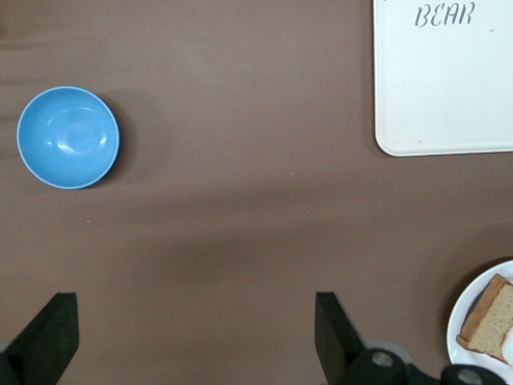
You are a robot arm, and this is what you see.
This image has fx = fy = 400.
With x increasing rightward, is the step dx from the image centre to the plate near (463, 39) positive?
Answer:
Yes
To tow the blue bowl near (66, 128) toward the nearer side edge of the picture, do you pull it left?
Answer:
Yes
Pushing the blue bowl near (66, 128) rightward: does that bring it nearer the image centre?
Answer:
Yes
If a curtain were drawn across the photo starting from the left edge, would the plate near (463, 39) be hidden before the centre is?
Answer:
No
